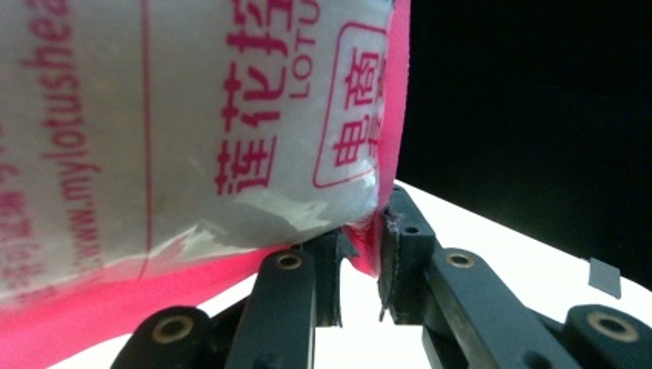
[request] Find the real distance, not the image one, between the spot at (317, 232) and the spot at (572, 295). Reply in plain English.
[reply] roughly 22.1 cm
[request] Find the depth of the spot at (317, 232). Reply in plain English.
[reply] 8.0 cm or so.
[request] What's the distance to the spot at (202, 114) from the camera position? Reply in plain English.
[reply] Somewhere near 5.0 cm.
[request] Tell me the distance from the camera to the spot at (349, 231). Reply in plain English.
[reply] About 9.0 cm from the camera.
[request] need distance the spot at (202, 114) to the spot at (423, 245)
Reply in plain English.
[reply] Around 5.4 cm, point to point.
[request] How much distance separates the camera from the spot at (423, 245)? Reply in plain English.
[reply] The camera is 7.5 cm from the spot at (423, 245).
